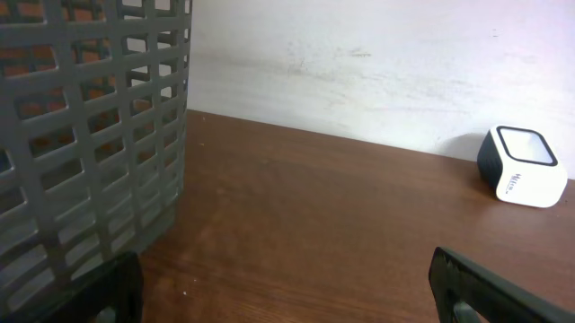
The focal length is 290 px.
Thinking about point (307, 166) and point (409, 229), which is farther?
point (307, 166)

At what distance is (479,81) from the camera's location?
1.670ft

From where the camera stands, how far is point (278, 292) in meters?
0.278

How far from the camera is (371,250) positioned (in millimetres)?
336

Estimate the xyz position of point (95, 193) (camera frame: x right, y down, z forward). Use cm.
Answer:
(-13.7, 2.2, 20.6)

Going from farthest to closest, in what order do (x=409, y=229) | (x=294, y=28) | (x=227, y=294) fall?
1. (x=294, y=28)
2. (x=409, y=229)
3. (x=227, y=294)

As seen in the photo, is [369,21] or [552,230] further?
[369,21]

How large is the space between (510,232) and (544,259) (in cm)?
4.6

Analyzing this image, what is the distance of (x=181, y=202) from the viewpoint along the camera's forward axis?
1.256ft

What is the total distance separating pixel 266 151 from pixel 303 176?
0.100 metres

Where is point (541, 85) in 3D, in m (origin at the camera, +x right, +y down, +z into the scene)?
(0.428, -0.129, 0.488)

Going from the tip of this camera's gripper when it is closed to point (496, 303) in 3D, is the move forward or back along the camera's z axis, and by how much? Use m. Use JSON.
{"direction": "back", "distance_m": 0.028}

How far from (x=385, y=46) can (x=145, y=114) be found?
1.469 ft

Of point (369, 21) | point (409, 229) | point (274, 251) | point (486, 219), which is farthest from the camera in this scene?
point (369, 21)

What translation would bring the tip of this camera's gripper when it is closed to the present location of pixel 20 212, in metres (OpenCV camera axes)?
(-0.148, -0.006, 0.065)

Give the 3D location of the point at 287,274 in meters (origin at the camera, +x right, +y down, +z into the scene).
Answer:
(0.000, 0.115, 0.298)

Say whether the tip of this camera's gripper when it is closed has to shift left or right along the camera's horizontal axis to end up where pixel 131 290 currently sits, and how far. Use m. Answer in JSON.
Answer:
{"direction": "left", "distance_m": 0.048}

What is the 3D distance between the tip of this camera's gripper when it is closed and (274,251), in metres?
0.236

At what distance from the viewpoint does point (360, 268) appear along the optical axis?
1.024 feet

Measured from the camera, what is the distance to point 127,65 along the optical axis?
7.73 inches

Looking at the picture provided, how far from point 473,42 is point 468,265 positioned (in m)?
0.534

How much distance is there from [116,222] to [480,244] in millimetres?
404

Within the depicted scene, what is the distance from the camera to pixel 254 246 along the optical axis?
12.89 inches

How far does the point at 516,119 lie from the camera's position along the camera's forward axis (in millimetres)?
521

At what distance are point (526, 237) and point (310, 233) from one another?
0.948ft

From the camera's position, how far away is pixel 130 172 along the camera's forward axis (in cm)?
23.2
